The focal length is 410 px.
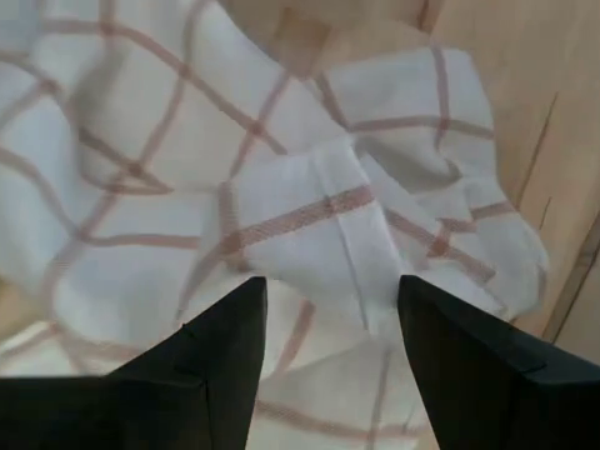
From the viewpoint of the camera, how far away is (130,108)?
226 millimetres

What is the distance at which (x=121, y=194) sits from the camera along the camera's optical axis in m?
0.225

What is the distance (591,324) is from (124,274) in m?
0.248

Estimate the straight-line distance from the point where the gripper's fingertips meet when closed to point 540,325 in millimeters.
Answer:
199

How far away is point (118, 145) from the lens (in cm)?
22.7

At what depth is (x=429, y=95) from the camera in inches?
8.84

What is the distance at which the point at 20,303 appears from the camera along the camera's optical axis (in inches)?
8.78

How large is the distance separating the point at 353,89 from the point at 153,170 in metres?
0.121

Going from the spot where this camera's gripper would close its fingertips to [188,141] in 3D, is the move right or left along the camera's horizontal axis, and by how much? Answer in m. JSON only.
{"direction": "left", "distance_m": 0.073}

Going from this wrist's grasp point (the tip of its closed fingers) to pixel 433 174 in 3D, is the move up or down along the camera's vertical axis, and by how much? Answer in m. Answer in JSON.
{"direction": "up", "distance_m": 0.047}

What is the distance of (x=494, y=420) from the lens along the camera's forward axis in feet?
0.211

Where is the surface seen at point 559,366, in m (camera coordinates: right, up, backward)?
(0.039, -0.021, -0.061)

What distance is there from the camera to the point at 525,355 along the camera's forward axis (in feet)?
0.209

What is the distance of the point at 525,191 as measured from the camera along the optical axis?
0.248m

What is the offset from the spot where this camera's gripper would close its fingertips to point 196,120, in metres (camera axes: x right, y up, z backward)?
(-0.068, 0.077, -0.116)

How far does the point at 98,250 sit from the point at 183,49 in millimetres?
118

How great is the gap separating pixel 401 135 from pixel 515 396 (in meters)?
0.181

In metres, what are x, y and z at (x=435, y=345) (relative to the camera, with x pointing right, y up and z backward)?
(0.028, -0.025, -0.083)

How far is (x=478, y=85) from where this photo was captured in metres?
0.231

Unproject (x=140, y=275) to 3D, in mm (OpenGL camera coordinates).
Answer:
(-83, -26, -210)

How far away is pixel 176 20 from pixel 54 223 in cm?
12.6

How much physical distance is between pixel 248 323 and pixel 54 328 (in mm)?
196
